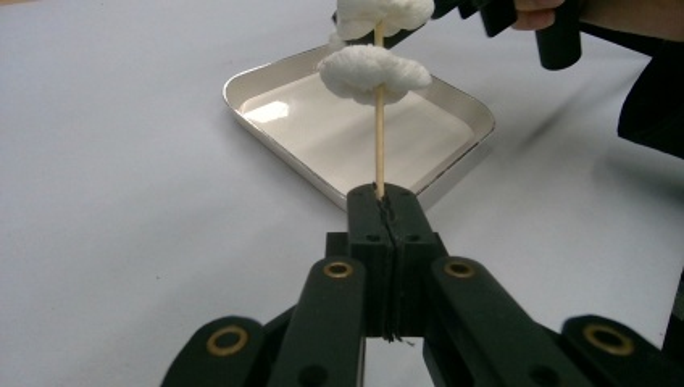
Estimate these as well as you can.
1. Guess how far point <113, 112> is from the lens.
roughly 22.7 cm
2. Can you tell me whether point <486, 97> or point <420, 257> is closer to the camera?
point <420, 257>
3. Tell me the distance from the camera to point <144, 199>.
roughly 18.4 cm
4. Which is nearer to us in this shot, point <308, 139> or point <457, 104>?
point <308, 139>
5. Say the depth of point <417, 257>.
roughly 7.9 cm
6. Kindly provide the distance between point <486, 97> and point <420, 257>.
roughly 26.9 cm
